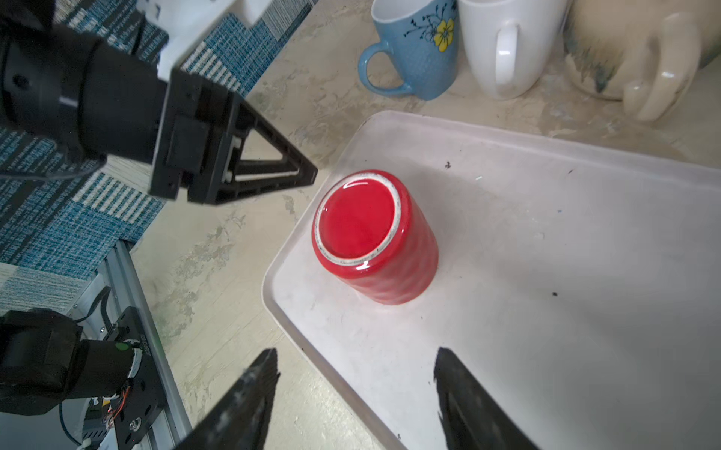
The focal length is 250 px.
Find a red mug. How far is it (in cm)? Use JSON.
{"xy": [374, 239], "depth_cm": 17.2}
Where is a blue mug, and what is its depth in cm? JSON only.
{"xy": [417, 25], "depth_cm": 23.7}
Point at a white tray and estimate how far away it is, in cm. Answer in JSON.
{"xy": [589, 224], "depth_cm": 19.3}
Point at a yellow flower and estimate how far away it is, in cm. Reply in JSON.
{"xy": [444, 32], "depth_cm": 24.7}
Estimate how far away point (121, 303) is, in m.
0.46
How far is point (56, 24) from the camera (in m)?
0.13
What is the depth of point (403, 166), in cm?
29.3
